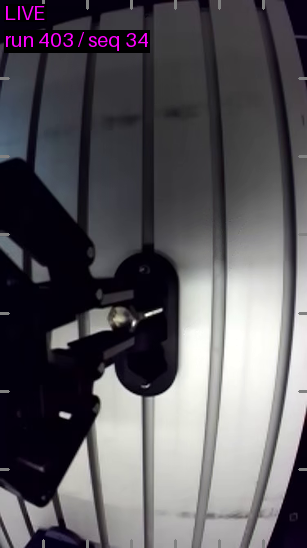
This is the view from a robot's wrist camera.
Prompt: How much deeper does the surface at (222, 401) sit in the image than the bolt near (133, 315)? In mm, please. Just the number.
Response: 33

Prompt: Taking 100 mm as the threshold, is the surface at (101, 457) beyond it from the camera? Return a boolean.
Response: true

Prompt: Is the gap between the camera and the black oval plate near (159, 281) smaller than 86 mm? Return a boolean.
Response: false

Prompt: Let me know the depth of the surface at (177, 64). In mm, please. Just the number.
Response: 211

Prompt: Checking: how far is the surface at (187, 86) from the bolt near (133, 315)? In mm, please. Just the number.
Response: 171

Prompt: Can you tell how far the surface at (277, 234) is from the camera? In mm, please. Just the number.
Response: 202

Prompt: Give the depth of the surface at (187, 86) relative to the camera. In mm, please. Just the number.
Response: 210

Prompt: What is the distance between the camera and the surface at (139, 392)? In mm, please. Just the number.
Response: 215

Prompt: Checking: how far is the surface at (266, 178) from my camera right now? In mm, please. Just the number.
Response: 202

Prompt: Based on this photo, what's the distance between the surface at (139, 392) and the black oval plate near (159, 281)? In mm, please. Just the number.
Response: 83

